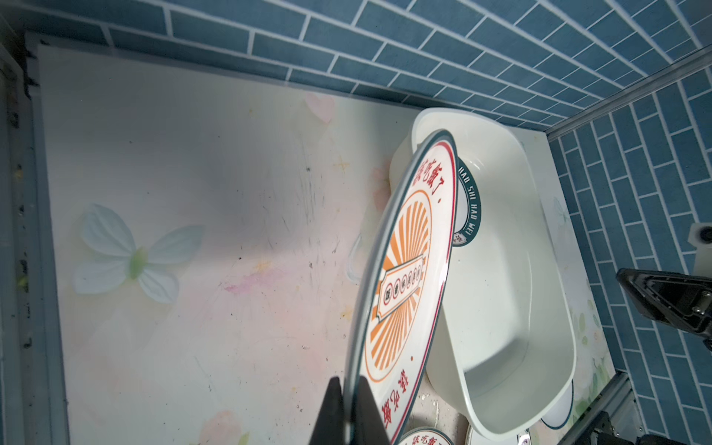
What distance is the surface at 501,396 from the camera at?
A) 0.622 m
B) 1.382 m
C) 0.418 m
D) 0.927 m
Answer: C)
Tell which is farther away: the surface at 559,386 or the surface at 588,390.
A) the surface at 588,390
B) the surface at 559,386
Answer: A)
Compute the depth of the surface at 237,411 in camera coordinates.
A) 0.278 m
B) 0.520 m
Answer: A)
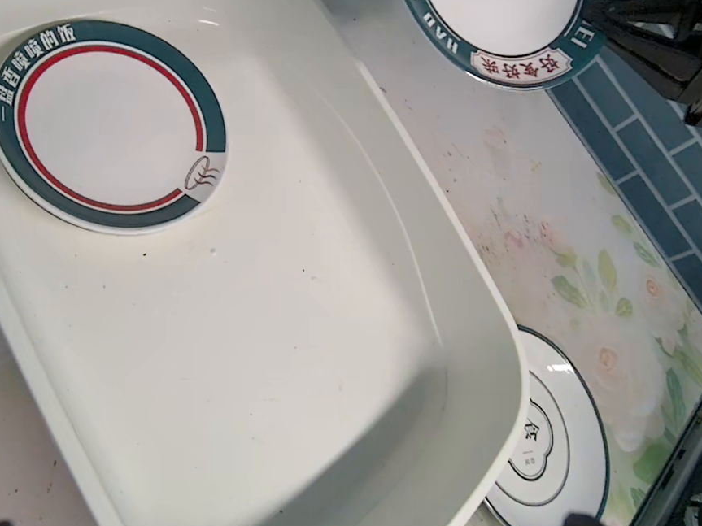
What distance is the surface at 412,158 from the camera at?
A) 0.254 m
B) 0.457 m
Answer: B)
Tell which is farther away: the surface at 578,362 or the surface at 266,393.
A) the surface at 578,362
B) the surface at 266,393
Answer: A)
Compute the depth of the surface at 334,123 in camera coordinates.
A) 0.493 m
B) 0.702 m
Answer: A)
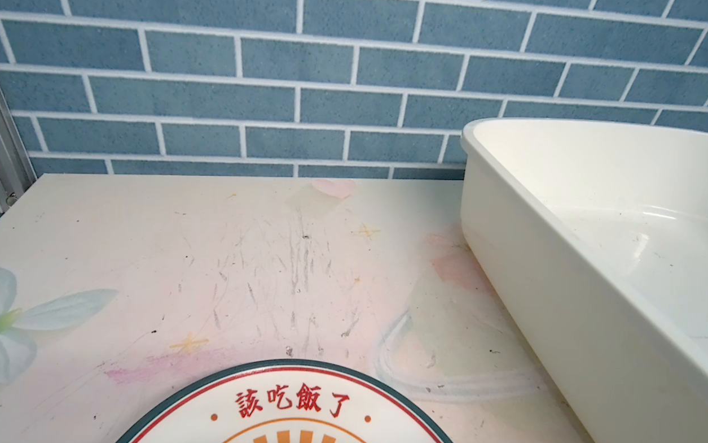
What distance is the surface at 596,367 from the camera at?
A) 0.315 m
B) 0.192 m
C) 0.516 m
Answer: B)
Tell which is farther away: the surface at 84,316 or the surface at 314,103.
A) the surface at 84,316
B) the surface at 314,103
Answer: B)
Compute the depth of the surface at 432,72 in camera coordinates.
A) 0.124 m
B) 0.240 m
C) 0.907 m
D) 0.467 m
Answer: D)
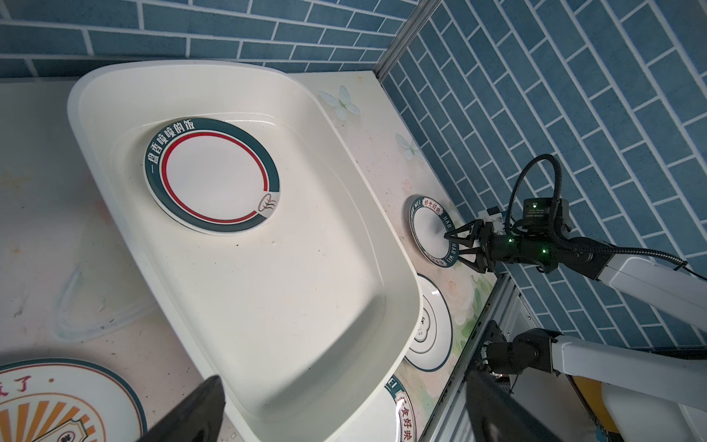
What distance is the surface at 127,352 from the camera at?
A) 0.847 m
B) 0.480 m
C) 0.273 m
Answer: C)
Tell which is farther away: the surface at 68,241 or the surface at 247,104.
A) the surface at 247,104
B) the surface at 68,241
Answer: A)
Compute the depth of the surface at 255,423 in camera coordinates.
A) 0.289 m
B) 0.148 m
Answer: A)
